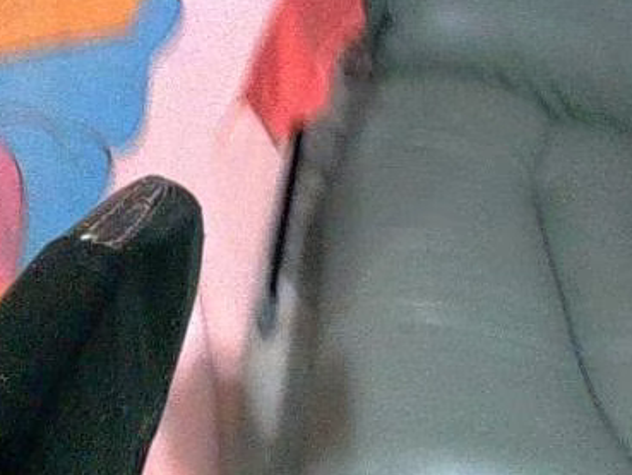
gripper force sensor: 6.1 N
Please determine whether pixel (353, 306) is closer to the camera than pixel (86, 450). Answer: No
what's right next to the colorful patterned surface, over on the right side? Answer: a grey, creased surface
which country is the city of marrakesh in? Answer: morocco
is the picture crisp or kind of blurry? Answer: kind of blurry and grainy
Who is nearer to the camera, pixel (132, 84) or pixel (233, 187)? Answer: Pixel (132, 84)
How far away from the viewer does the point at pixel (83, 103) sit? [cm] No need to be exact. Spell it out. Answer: Forty centimetres
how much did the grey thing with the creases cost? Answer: can't tell from a photo
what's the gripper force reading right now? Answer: 6.1 N
